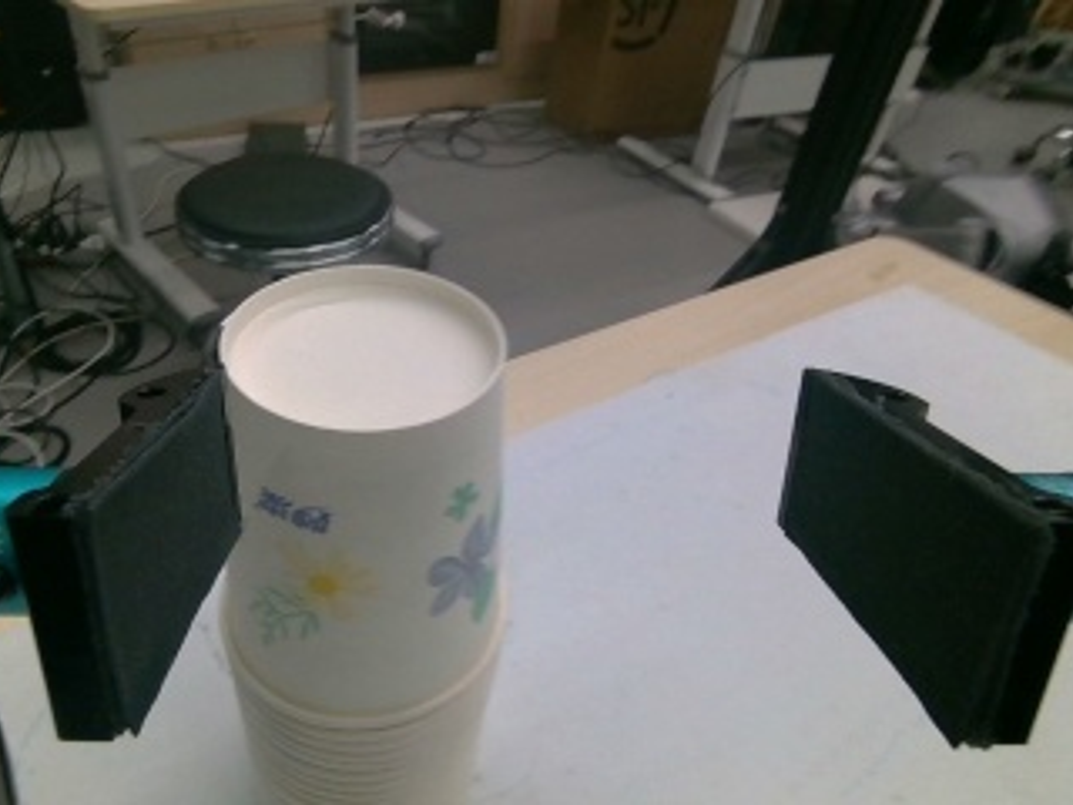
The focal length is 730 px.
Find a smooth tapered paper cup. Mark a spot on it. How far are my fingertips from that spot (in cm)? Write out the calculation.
Where the fingertips would meet: at (513, 442), depth ≈ 11.2 cm
Smooth tapered paper cup: at (363, 343), depth ≈ 14.2 cm
Forward = object depth - fingertip depth = 14.2 - 11.2 = 3.0 cm
Right of the fingertips ≈ -2.6 cm
Down from the fingertips ≈ -1.7 cm
Straight-line distance = √(forward² + right² + down²) = √(3.0² + (-2.6)² + (-1.7)²) = 4.3 cm
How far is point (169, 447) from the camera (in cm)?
8.2
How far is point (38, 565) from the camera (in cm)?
6.6
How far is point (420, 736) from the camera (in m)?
0.174
